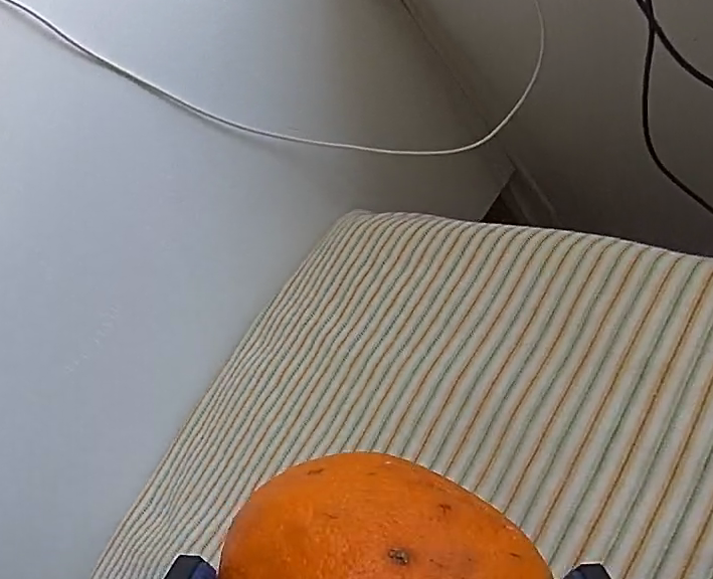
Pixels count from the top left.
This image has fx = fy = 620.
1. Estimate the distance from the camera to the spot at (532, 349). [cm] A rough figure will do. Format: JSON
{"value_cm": 26}
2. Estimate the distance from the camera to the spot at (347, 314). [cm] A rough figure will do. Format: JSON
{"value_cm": 36}
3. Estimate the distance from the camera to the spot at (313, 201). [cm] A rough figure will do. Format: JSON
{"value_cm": 44}
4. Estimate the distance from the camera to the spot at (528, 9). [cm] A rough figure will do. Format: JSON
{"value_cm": 39}
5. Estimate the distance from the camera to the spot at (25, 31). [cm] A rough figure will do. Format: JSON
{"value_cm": 31}
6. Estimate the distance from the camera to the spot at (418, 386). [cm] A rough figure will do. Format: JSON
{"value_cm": 28}
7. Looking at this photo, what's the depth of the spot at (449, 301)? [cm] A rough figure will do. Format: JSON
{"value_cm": 31}
